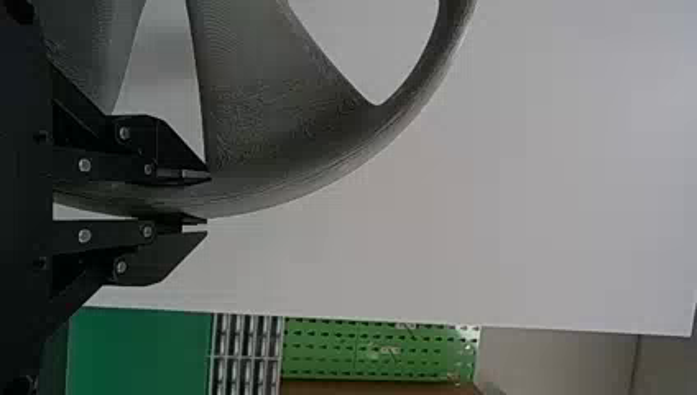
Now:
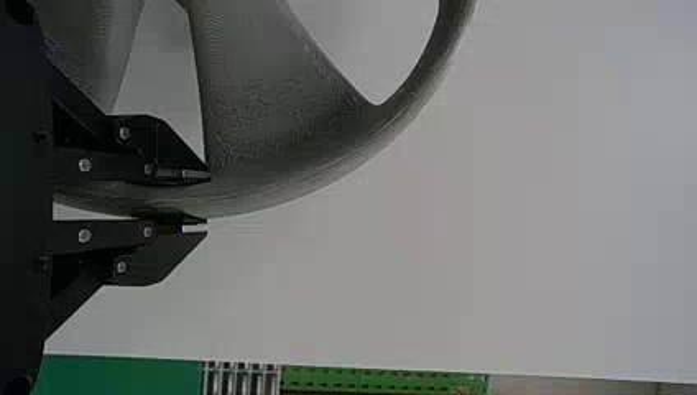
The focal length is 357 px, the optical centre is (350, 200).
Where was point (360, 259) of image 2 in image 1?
[353, 233]
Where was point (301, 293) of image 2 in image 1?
[307, 260]
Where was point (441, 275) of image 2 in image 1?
[416, 246]
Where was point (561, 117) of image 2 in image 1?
[507, 123]
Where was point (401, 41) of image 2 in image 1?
[382, 66]
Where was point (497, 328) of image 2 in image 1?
[460, 288]
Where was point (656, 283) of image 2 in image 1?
[586, 253]
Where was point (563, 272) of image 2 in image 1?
[511, 244]
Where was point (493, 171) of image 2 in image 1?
[455, 165]
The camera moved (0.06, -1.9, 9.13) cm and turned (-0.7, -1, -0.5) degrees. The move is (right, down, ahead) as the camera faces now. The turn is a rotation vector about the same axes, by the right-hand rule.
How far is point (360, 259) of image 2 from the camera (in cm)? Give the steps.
Same point in image 1: (353, 233)
Lens distortion: small
With the camera's turn undone = (353, 233) rotated by (0.7, 1, 0.5) degrees = (359, 229)
Shift in y = 229 − 259 = -30 px
Pixels from centre = 229 − 200 = 29 px
Depth = (focal length × move down − pixels from centre × move ahead) / shift = (357 × (-1.9) − 29 × 9.13) / (-30) = (-678.3 − 264.77) / (-30) = -943.07 / (-30) = 31.4 cm
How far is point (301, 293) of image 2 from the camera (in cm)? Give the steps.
Same point in image 1: (307, 260)
Lens distortion: small
With the camera's turn undone = (307, 260) rotated by (0.7, 1, 0.5) degrees = (313, 255)
Shift in y = 255 − 293 = -38 px
Pixels from centre = 255 − 200 = 55 px
Depth = (focal length × move down − pixels from centre × move ahead) / shift = (357 × (-1.9) − 55 × 9.13) / (-38) = (-678.3 − 502.15) / (-38) = -1180.45 / (-38) = 31.1 cm
